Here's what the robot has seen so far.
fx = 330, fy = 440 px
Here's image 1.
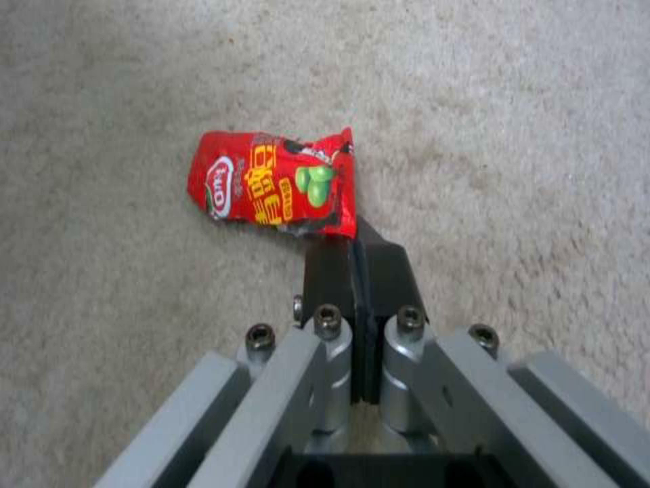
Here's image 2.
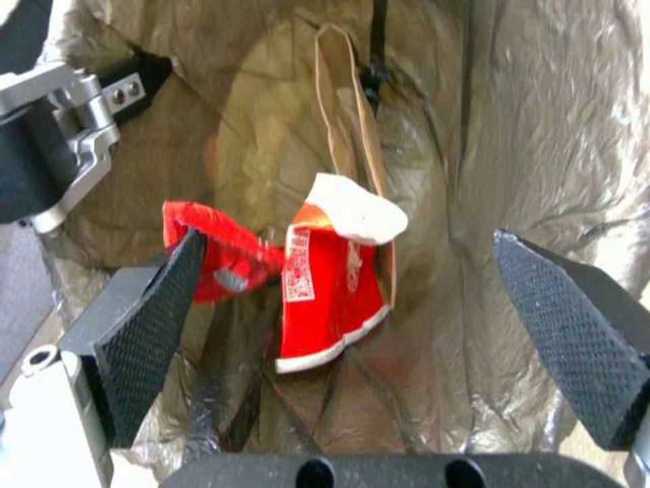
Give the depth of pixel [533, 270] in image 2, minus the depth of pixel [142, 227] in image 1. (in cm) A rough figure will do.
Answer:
-4 cm
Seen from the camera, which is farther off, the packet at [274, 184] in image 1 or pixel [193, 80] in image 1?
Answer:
pixel [193, 80] in image 1
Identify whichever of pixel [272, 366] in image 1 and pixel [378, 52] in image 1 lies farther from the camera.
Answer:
pixel [378, 52] in image 1
